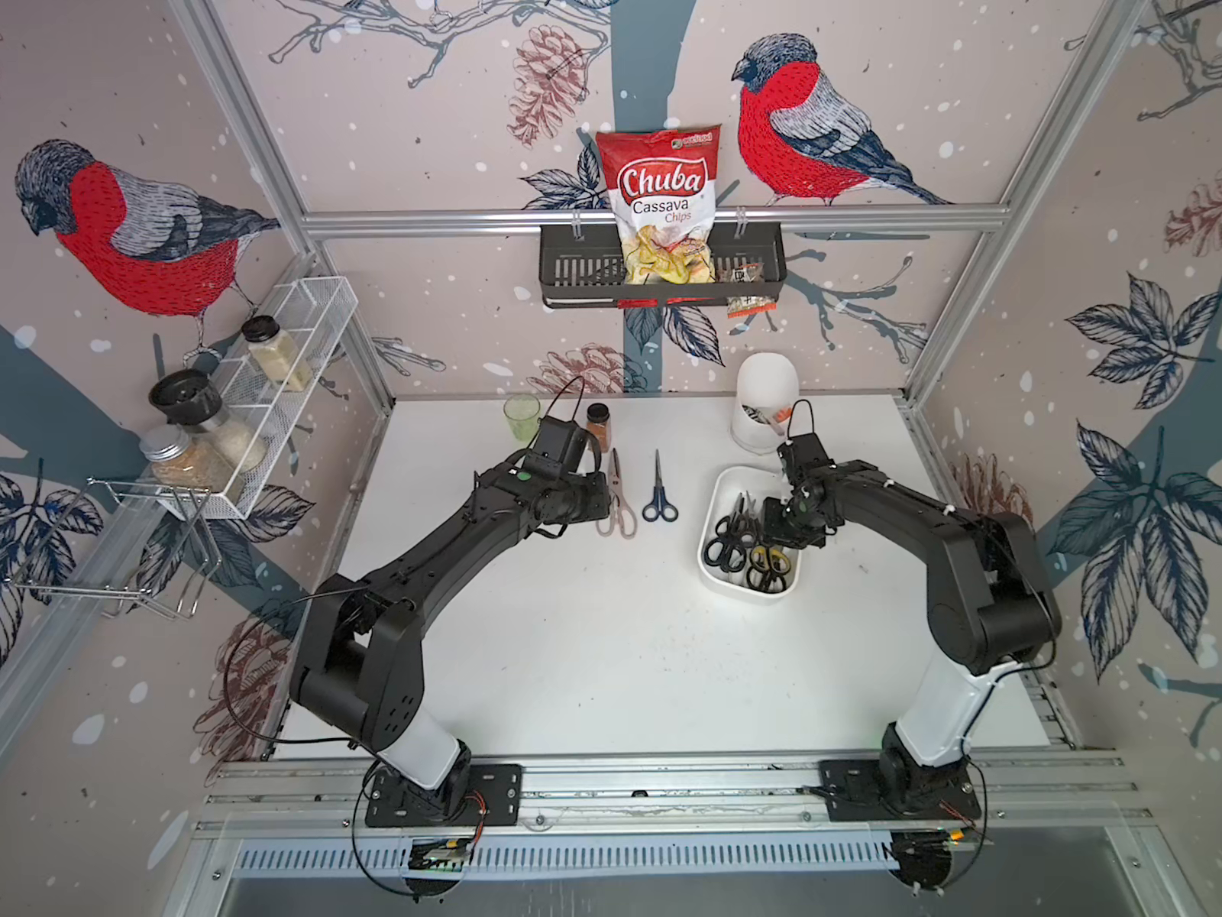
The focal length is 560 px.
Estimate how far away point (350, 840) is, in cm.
71.5
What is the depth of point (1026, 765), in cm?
77.8
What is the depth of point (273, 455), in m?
0.73
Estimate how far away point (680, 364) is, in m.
1.23
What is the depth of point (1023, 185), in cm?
89.7
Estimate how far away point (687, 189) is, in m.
0.83
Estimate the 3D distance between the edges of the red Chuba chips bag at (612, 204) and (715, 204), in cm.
15.6
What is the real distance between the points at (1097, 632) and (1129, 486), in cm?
22.4
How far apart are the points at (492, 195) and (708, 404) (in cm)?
61.1
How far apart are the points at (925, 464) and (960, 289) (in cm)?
34.6
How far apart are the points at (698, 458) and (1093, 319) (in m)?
0.65
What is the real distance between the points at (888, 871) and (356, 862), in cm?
67.1
